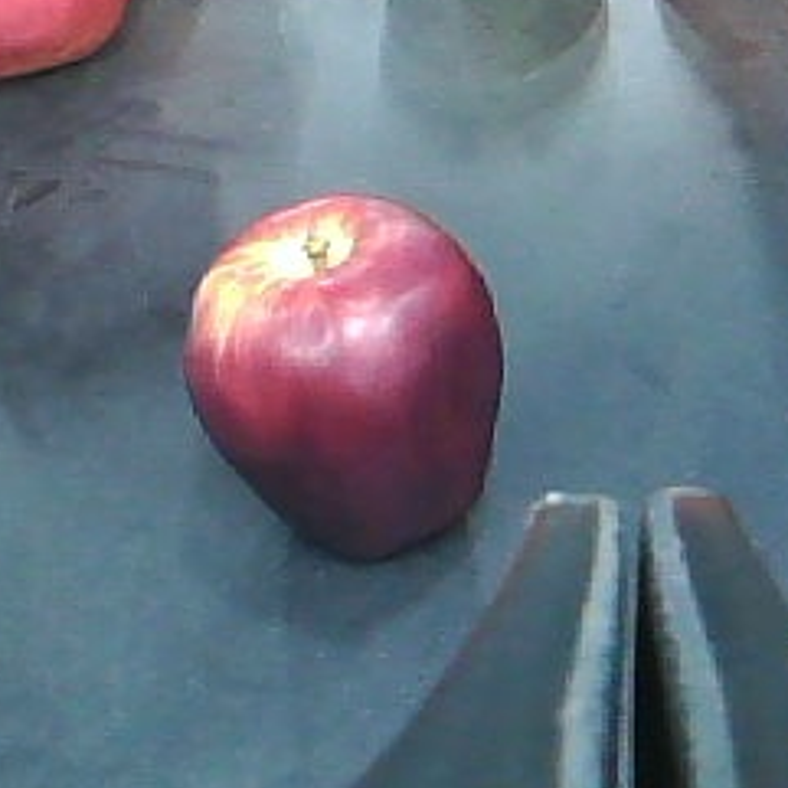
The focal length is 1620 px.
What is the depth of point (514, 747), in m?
0.082
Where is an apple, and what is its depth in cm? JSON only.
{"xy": [344, 371], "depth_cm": 35.7}
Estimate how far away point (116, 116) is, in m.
0.562
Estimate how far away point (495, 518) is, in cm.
41.5
